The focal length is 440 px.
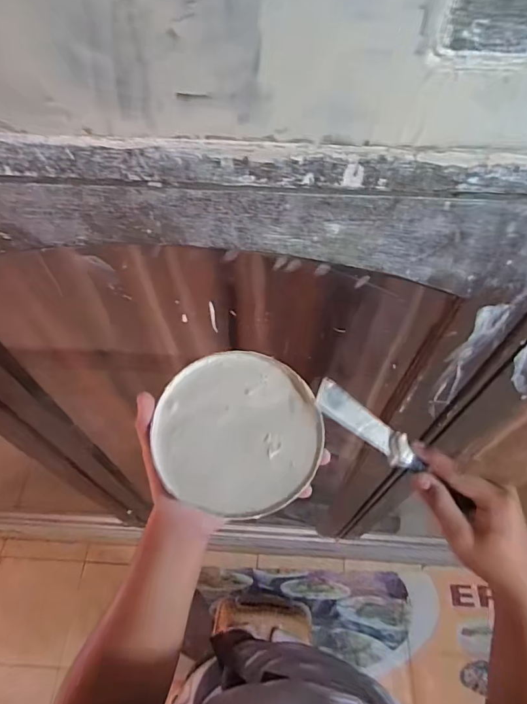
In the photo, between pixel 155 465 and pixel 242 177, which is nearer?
pixel 242 177

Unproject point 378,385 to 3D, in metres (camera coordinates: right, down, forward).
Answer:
(0.252, 0.074, 0.955)

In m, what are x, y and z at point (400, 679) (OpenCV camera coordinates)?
(0.533, 1.274, 1.704)

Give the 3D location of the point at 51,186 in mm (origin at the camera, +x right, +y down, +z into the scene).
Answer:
(-173, -135, 357)

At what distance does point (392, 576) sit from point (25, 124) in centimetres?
209.4

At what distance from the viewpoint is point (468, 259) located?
0.401m

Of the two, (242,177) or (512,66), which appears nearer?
(512,66)

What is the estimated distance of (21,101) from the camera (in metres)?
0.289

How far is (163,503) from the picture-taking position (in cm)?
39.5

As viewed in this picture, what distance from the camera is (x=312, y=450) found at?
392mm

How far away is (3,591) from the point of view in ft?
5.936

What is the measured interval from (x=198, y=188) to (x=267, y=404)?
0.658 ft

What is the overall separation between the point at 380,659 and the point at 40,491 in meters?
1.642

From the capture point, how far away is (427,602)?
1.777m

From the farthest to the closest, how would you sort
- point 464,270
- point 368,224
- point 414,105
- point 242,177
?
point 464,270
point 368,224
point 242,177
point 414,105

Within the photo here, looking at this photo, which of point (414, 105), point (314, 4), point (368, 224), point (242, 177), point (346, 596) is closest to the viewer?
point (314, 4)

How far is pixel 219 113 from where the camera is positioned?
0.288m

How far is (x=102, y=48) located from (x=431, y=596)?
2.052 meters

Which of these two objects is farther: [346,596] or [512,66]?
[346,596]

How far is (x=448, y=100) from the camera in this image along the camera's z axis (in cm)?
27.2

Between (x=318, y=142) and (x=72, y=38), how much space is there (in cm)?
16.1

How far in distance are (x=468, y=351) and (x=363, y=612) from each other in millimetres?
1750

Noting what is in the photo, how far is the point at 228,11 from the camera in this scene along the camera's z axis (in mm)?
238
